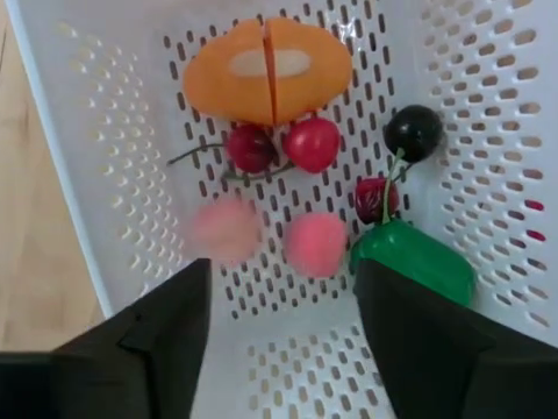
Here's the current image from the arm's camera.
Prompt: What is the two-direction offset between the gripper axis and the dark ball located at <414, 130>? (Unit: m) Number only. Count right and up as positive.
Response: [+0.059, +0.033]

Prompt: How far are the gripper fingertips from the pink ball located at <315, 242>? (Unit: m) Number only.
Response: 0.063

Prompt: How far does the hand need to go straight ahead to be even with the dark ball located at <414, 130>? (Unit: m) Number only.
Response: 0.072

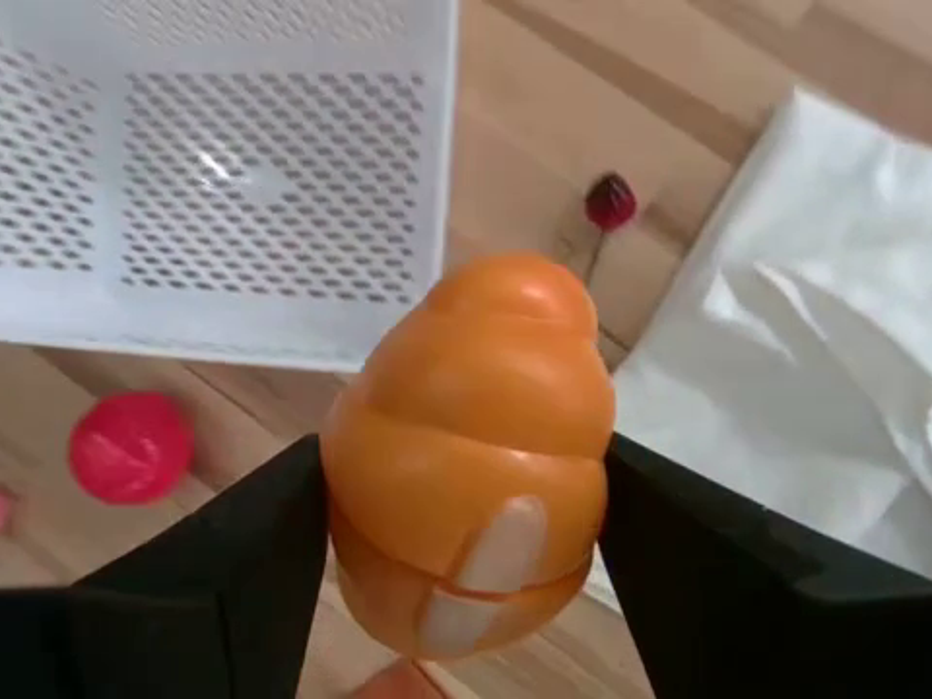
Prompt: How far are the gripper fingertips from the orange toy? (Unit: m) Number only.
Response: 0.029

